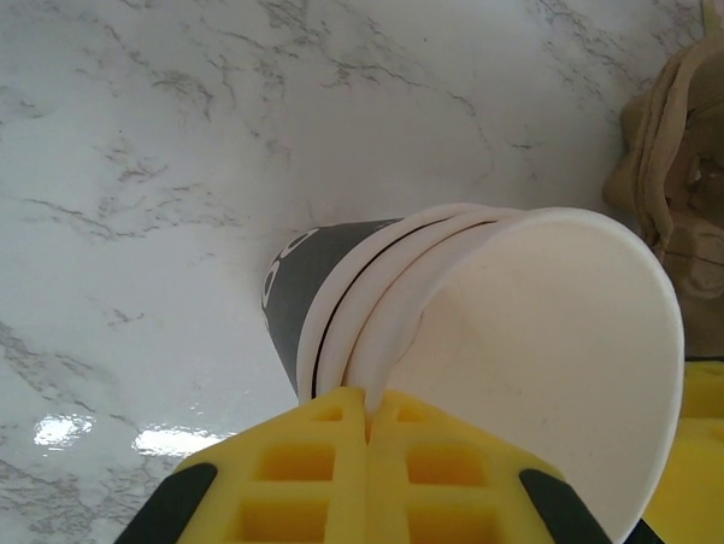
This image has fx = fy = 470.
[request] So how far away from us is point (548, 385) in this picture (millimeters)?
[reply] Roughly 145 millimeters
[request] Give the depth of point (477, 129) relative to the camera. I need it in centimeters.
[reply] Roughly 24.3 centimeters
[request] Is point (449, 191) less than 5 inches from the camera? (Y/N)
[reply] N
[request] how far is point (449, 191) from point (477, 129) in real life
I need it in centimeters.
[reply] Roughly 3.5 centimeters
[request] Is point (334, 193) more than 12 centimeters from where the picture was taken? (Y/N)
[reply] Y
